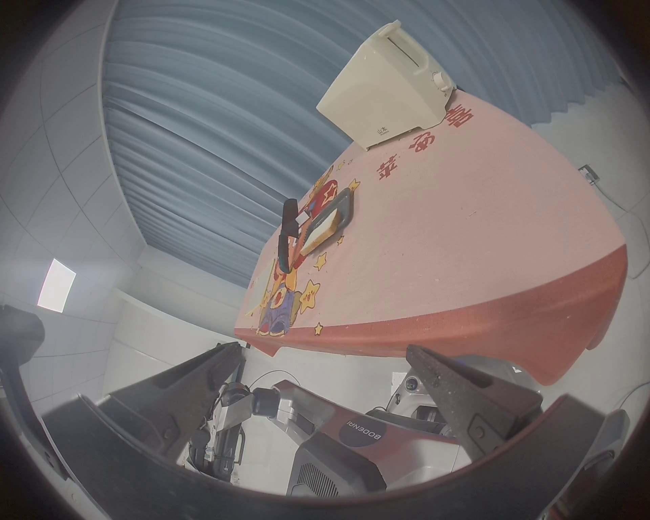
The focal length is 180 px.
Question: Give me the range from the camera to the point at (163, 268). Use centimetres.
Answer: About 285.2 cm.

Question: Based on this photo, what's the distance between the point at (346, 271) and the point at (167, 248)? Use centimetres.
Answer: About 393.2 cm.

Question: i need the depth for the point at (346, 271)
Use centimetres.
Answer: About 25.4 cm.

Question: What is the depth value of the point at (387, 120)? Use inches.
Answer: About 9.8 in.

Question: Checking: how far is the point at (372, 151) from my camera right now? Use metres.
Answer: About 0.354 m.

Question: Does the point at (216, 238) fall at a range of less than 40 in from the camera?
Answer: No.

